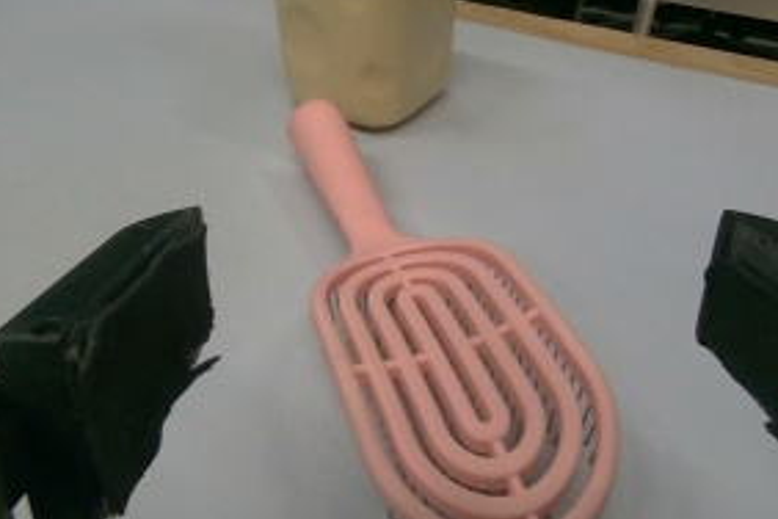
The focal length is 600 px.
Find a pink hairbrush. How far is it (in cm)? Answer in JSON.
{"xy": [478, 398], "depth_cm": 17.2}
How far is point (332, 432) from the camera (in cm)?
19.6
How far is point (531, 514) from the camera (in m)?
0.147
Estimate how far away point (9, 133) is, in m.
0.350
